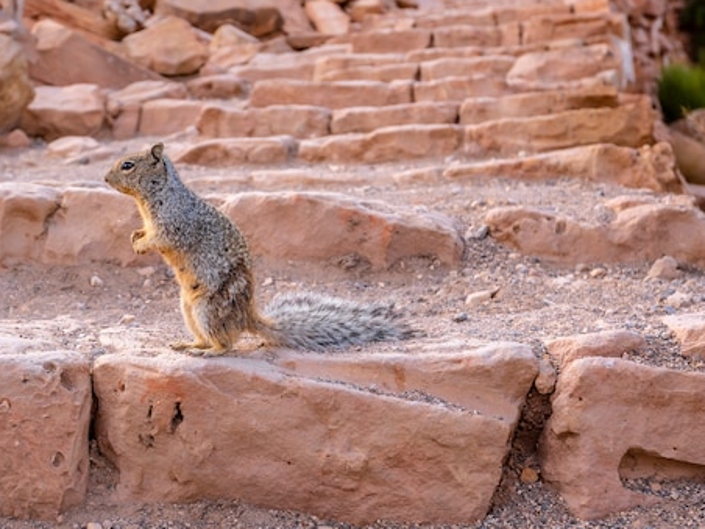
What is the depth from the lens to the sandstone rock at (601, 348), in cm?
351.6
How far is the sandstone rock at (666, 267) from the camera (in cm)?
489.8
